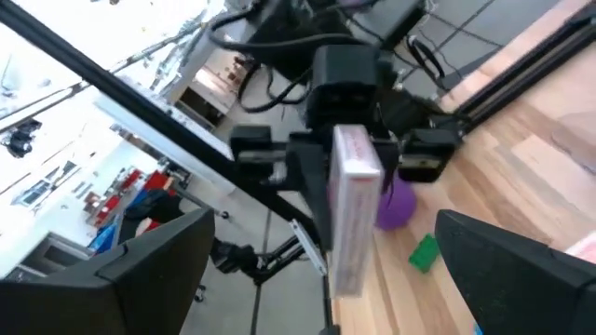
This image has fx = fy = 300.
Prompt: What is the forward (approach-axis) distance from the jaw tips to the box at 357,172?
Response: 0.043 metres

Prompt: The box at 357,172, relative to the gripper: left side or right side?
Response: right

